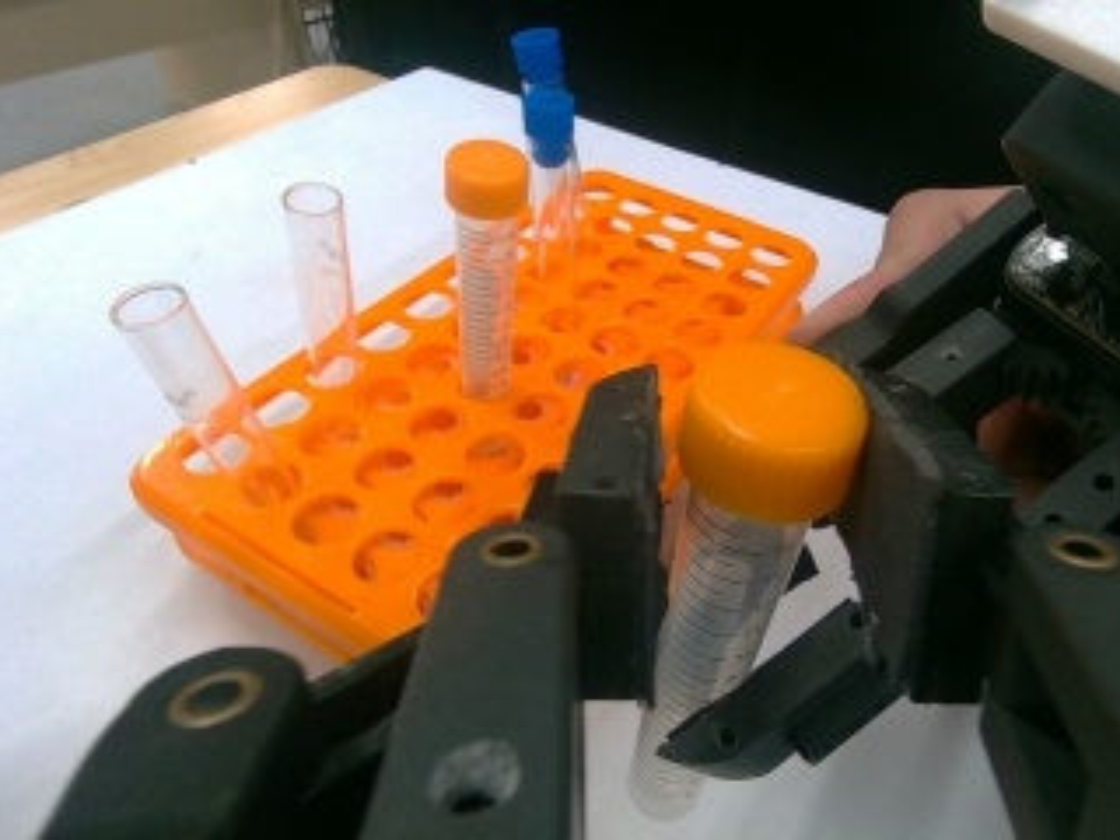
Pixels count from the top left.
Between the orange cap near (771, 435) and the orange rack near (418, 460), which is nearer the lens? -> The orange cap
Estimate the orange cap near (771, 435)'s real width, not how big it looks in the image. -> Around 2.1 centimeters
